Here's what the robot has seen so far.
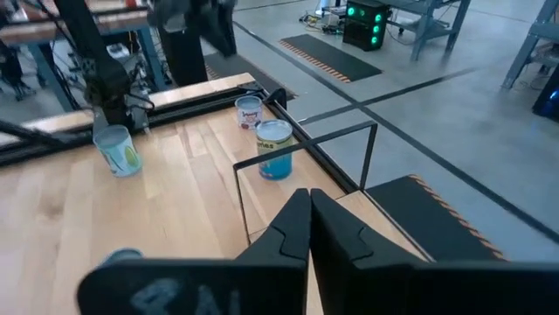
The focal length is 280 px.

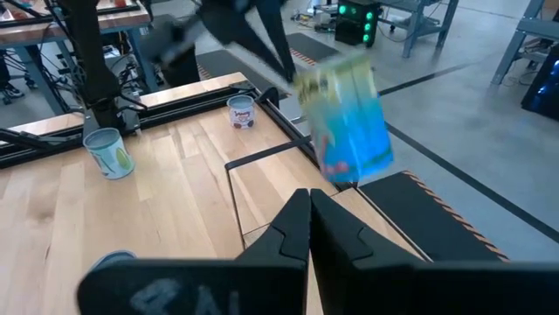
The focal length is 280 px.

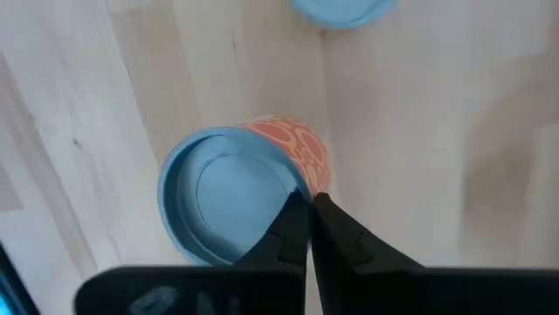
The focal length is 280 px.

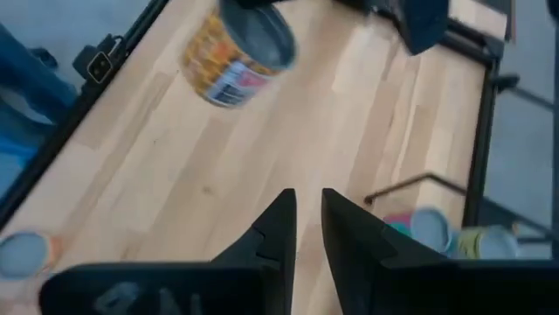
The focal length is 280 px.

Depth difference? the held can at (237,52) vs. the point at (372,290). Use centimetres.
11.3
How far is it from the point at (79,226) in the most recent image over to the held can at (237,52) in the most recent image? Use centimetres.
42.2
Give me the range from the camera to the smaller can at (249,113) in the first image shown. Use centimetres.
67.2
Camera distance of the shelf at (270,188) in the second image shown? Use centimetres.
53.8
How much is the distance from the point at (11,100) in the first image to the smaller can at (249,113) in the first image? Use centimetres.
336.4
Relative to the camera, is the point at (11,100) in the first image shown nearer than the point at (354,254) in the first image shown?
No.
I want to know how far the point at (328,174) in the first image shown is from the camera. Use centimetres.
56.2
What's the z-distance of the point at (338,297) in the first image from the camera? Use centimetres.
6.9
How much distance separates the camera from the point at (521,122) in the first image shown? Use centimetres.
215.2
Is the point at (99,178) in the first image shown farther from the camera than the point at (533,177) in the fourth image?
No.
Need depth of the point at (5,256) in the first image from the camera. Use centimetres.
44.8
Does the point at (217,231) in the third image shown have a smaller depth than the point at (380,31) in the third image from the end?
Yes.
